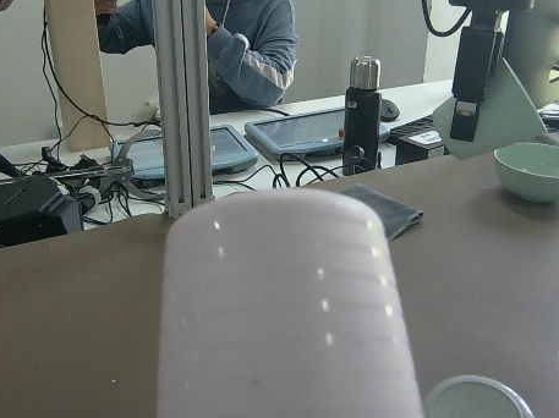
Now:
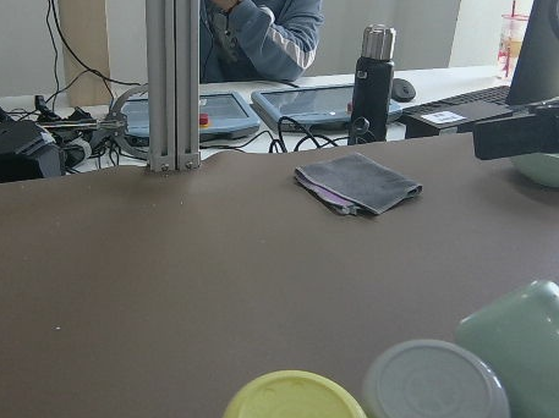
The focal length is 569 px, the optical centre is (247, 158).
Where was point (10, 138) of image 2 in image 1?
[31, 196]
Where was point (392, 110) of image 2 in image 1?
[381, 133]
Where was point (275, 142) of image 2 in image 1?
[278, 177]
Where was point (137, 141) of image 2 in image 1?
[143, 183]
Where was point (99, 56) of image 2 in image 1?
[96, 101]
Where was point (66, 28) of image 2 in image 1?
[63, 77]
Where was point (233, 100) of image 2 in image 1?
[228, 134]
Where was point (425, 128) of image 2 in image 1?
[414, 150]
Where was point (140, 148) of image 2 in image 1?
[146, 190]
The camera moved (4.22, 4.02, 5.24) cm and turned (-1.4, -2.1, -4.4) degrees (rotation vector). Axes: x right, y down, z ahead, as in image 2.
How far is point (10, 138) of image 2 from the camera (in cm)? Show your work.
Same point in image 1: (31, 196)
Lens distortion: small
With the camera's turn undone = (31, 196) rotated by (1.4, 2.1, 4.4) degrees = (53, 166)
Disparity in x = 53 − 10 = 43 px
Pixels from centre = 53 − 247 = -194 px
Depth = (focal length × move right − pixels from centre × move ahead) ÷ disparity = (569 × 4.22 − (-194) × 5.24) ÷ 43 = (2401.18 − (-1016.56)) ÷ 43 = 3417.74 ÷ 43 = 79.5 cm
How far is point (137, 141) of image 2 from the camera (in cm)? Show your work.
Same point in image 1: (143, 183)
Lens distortion: small
With the camera's turn undone = (143, 183) rotated by (1.4, 2.1, 4.4) degrees = (163, 162)
Disparity in x = 163 − 137 = 26 px
Pixels from centre = 163 − 247 = -84 px
Depth = (focal length × move right − pixels from centre × move ahead) ÷ disparity = (569 × 4.22 − (-84) × 5.24) ÷ 26 = (2401.18 − (-440.16)) ÷ 26 = 2841.34 ÷ 26 = 109.3 cm
